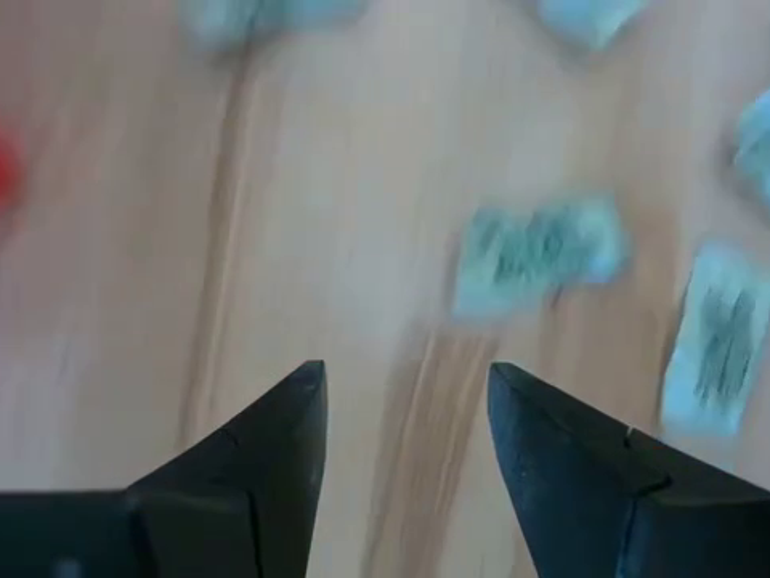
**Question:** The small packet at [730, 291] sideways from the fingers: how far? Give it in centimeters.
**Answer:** 10.6 right

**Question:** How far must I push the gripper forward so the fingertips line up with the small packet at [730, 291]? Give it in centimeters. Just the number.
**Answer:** 5.8

